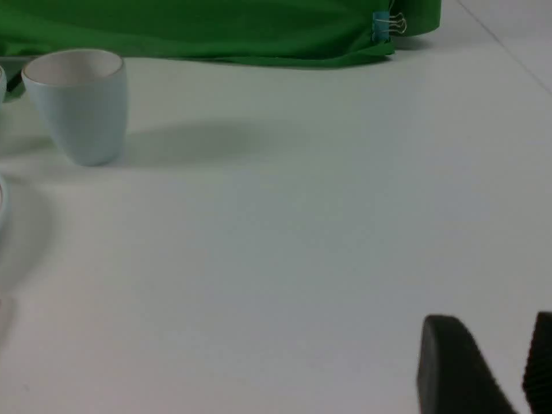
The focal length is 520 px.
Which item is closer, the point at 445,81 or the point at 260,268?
the point at 260,268

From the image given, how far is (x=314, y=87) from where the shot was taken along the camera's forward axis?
572mm

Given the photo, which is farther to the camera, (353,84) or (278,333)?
(353,84)

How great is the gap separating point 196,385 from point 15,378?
3.60 inches

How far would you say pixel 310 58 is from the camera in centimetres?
63.3

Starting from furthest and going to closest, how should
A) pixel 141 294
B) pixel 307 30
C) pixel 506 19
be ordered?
pixel 506 19
pixel 307 30
pixel 141 294

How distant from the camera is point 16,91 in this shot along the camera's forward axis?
55.2 centimetres

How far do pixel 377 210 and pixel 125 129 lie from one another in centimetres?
21.9

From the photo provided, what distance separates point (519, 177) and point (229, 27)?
0.38 metres

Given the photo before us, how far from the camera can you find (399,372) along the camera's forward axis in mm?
270

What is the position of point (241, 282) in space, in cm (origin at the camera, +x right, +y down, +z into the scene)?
(-2.2, 4.7, 32.6)

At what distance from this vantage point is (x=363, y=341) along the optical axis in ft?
0.94

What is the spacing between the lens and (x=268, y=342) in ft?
0.94

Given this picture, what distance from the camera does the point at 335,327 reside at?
0.29 metres

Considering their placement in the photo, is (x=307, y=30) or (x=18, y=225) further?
(x=307, y=30)

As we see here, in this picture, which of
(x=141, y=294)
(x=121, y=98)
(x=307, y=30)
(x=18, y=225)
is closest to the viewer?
(x=141, y=294)

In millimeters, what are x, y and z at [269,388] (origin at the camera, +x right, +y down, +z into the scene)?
(-3, 92, 263)

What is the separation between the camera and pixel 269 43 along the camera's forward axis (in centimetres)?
62.7

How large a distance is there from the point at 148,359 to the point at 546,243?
10.71 inches

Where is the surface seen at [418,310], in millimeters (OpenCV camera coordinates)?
(85, 61, 305)

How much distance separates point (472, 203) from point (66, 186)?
0.31 meters

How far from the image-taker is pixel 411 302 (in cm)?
31.1

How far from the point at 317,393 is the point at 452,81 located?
0.44m
